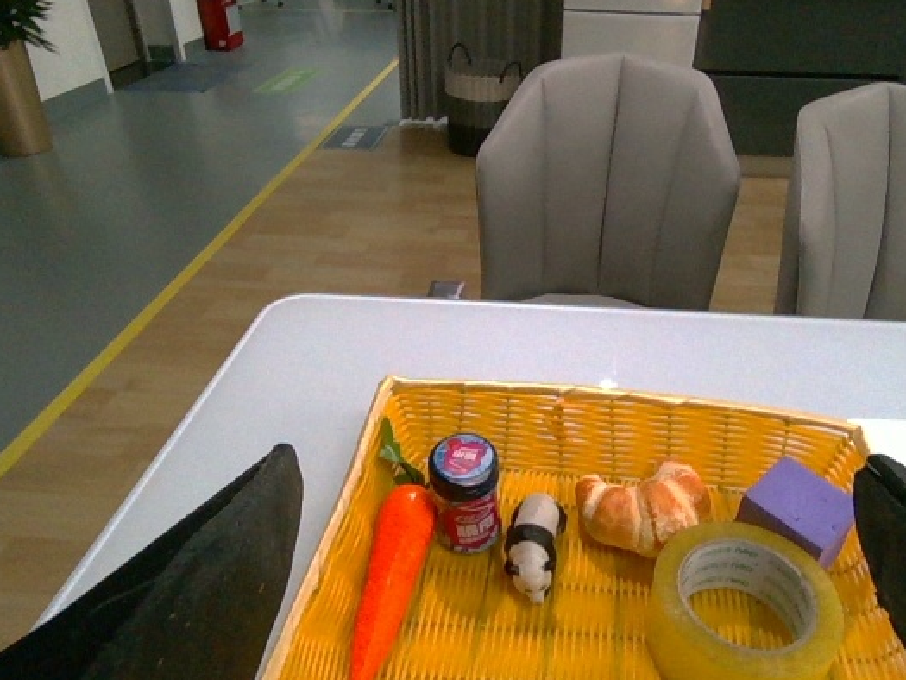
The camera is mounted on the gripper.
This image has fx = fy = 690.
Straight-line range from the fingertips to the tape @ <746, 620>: 415 millimetres.
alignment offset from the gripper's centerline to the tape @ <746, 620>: 148 millimetres to the right, then 321 millimetres down.
